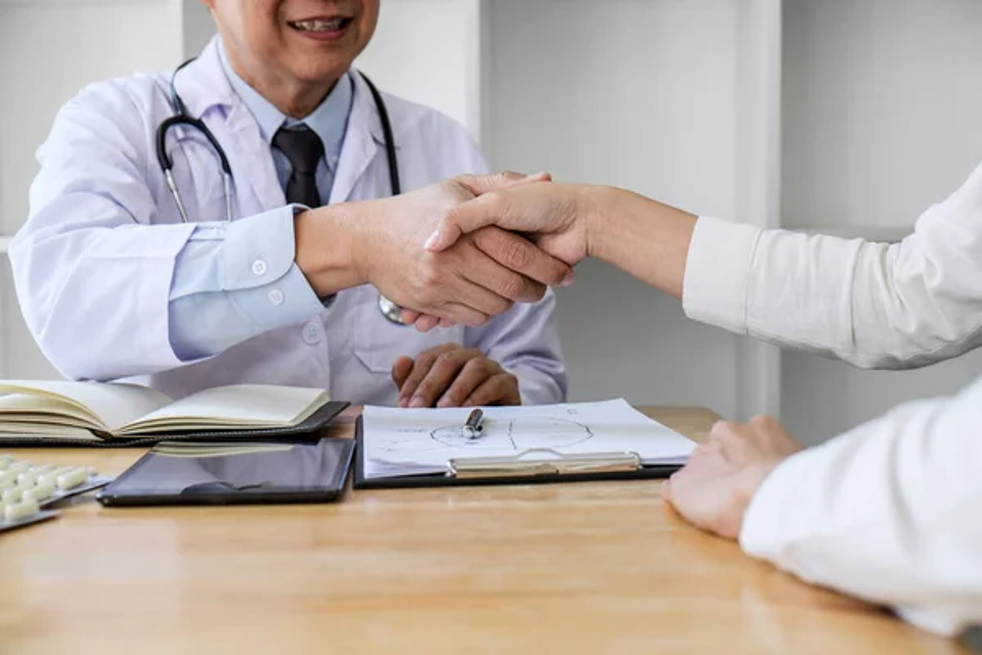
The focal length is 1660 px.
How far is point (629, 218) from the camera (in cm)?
121.4
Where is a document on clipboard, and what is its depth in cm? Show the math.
Position in the image: (513, 446)
Edges: (359, 449), (693, 442)
Size in pixels = √((693 − 359)² + (449 − 442)²) = 334 px
Real size ≈ 21.6 cm
Distance = focal length × real size ÷ size in pixels = 1660 × 21.6 ÷ 334 = 107.4 cm
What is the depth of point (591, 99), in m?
2.061
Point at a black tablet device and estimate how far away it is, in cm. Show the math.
Position in the image: (236, 472)
Edges: (99, 495), (351, 462)
Size in pixels = √((351 − 99)² + (495 − 462)²) = 254 px
Real size ≈ 15.5 cm
Distance = focal length × real size ÷ size in pixels = 1660 × 15.5 ÷ 254 = 101.3 cm
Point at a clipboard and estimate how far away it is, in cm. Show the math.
Position in the image: (518, 469)
Edges: (357, 472), (681, 465)
Size in pixels = √((681 − 357)² + (472 − 465)²) = 324 px
Real size ≈ 19.7 cm
Distance = focal length × real size ÷ size in pixels = 1660 × 19.7 ÷ 324 = 100.9 cm
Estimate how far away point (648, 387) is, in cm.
211.8
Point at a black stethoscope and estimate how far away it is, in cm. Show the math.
Position in the image: (226, 167)
Edges: (157, 128), (396, 194)
Size in pixels = √((396 − 157)² + (194 − 128)²) = 248 px
Real size ≈ 23.1 cm
Distance = focal length × real size ÷ size in pixels = 1660 × 23.1 ÷ 248 = 154.6 cm
